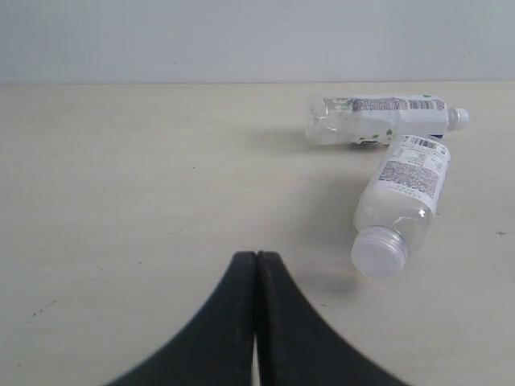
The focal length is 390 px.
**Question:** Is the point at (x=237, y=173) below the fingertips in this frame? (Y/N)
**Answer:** N

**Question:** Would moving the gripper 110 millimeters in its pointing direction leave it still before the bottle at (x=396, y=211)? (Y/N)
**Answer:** Y

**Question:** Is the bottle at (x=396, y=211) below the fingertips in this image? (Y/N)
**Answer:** N

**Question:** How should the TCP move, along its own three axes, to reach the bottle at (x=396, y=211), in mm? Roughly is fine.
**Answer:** Right by 114 millimeters; down by 71 millimeters; forward by 196 millimeters

